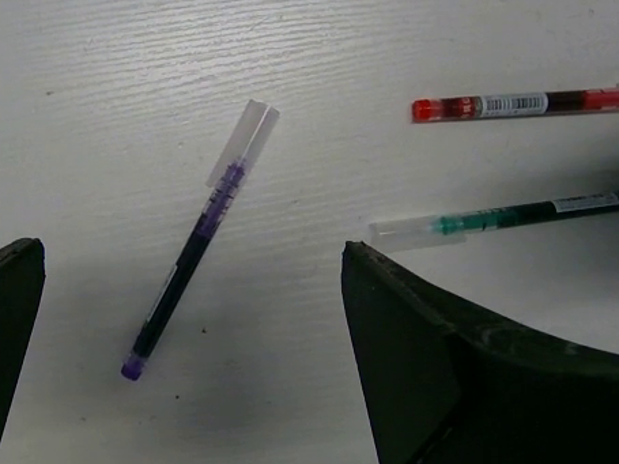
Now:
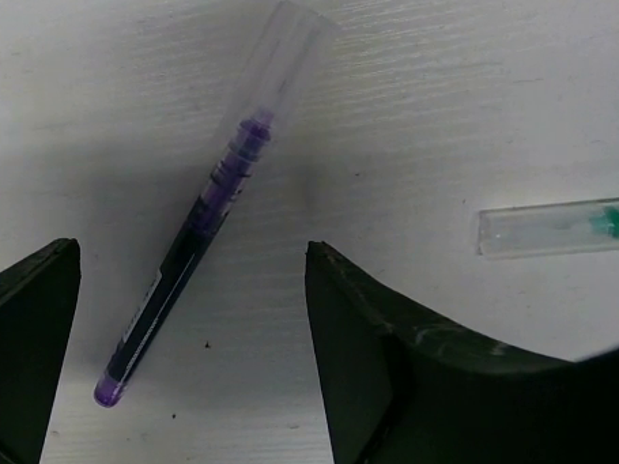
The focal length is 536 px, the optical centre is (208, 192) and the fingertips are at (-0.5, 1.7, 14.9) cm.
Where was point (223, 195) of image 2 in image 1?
[217, 209]
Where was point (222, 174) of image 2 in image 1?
[217, 196]
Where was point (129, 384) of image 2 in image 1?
[149, 361]
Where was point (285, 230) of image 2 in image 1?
[251, 241]
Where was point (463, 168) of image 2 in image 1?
[356, 196]
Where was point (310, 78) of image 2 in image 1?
[266, 142]
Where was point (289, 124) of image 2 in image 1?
[253, 169]
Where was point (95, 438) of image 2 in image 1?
[116, 422]
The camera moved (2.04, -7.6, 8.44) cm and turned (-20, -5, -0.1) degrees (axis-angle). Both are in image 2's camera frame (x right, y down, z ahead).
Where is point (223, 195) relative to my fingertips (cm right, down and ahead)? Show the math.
In image 1: (217, 209)
Lens distortion: small
With the camera's turn undone = (217, 209) rotated by (20, 5, 0.1) degrees = (266, 15)
Shift in y = 15 − 195 = -180 px
Pixels from centre = 15 − 192 = -177 px
Depth = (focal length × move down − pixels from centre × move ahead) ÷ shift = (536 × (-7.6) − (-177) × 8.44) ÷ (-180) = (-4073.6 − (-1493.88)) ÷ (-180) = -2579.72 ÷ (-180) = 14.3 cm
Right of the camera = (x − centre x) × depth ÷ focal length = (223 − 208) × 14.3 ÷ 536 = 0.4 cm
Down from the camera = (y − centre y) × depth ÷ focal length = (195 − 192) × 14.3 ÷ 536 = 0.1 cm
From the fingertips = (right, down, depth) − fingertips = (0.4, 0.1, 14.3) − (-0.5, 1.7, 14.9) = (0.9, -1.6, -0.6) cm
Between the fingers? maybe
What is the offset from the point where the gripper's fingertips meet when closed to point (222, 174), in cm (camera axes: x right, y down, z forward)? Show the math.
In image 1: (217, 196)
Lens distortion: small
With the camera's turn undone = (217, 196) rotated by (20, 5, 0.1) degrees = (267, 1)
Shift in y = 1 − 174 = -173 px
Pixels from centre = 1 − 192 = -191 px
Depth = (focal length × move down − pixels from centre × move ahead) ÷ shift = (536 × (-7.6) − (-191) × 8.44) ÷ (-173) = (-4073.6 − (-1612.04)) ÷ (-173) = -2461.56 ÷ (-173) = 14.2 cm
Right of the camera = (x − centre x) × depth ÷ focal length = (222 − 208) × 14.2 ÷ 536 = 0.4 cm
Down from the camera = (y − centre y) × depth ÷ focal length = (174 − 192) × 14.2 ÷ 536 = -0.5 cm
From the fingertips = (right, down, depth) − fingertips = (0.4, -0.5, 14.2) − (-0.5, 1.7, 14.9) = (0.9, -2.2, -0.7) cm
Between the fingers? no
